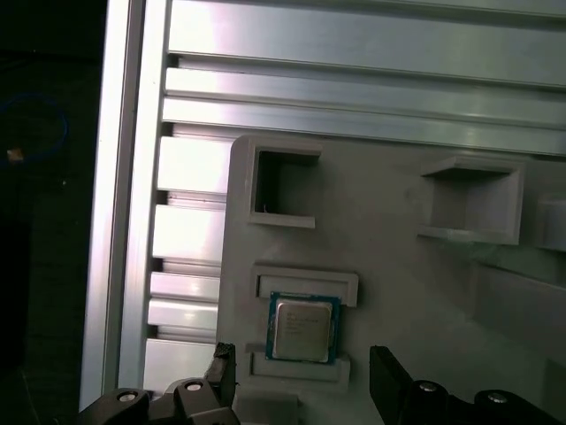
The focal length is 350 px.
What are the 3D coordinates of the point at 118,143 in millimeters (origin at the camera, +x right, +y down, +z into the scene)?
(-96, -43, 203)

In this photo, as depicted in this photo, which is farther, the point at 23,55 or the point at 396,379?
the point at 23,55

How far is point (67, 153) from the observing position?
41.57 inches

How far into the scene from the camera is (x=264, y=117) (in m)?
0.203

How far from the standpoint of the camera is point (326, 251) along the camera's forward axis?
0.649ft

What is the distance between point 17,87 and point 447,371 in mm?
1329

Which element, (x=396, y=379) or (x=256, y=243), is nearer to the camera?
(x=396, y=379)

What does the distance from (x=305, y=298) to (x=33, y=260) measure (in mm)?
1172

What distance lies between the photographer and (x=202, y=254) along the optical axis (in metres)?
0.205

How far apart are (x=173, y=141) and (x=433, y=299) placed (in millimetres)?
175

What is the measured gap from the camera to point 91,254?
0.670 feet

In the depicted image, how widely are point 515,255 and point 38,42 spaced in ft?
4.366

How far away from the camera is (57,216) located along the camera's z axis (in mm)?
1058

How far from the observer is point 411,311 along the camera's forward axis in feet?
0.652

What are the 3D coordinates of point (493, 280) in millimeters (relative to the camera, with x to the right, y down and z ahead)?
(110, 33, 182)

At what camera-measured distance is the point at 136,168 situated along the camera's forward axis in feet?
0.669

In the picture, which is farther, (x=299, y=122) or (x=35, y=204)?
(x=35, y=204)
